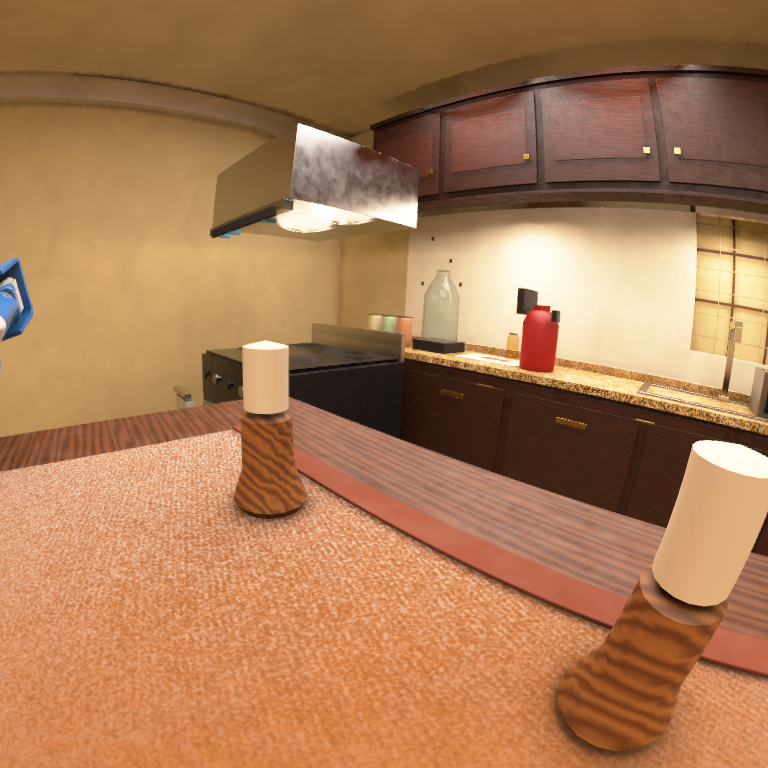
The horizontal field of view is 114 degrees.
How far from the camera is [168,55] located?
164.1cm

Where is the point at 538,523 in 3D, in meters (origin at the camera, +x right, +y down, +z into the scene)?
(0.211, 0.191, 0.473)

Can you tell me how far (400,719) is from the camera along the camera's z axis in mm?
191

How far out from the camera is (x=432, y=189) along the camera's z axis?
2.376 m

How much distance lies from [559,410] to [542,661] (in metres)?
1.665

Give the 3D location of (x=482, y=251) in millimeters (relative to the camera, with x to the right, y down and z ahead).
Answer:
(702, -944, 2571)

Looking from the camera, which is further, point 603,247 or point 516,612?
point 603,247

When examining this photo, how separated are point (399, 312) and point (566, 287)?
1521mm

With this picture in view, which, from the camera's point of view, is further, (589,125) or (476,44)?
(476,44)

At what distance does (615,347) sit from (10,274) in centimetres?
274.1

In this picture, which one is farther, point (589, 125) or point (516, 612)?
point (589, 125)

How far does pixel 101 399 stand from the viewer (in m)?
2.367

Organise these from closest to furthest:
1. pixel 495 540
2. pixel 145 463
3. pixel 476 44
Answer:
pixel 495 540 → pixel 145 463 → pixel 476 44

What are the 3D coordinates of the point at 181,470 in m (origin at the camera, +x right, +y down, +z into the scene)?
(-0.318, 0.136, 0.537)

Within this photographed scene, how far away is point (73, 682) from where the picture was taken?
0.155 meters

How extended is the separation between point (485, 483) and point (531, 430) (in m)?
1.385

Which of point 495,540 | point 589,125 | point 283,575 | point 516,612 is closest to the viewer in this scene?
point 516,612

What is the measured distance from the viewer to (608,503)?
5.176 feet

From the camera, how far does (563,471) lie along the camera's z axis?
68.54 inches

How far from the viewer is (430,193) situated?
239.3 centimetres

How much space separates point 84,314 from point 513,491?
9.643 feet

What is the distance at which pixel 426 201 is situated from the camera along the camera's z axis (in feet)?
8.050

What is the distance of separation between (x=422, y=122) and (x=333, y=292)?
1.934m
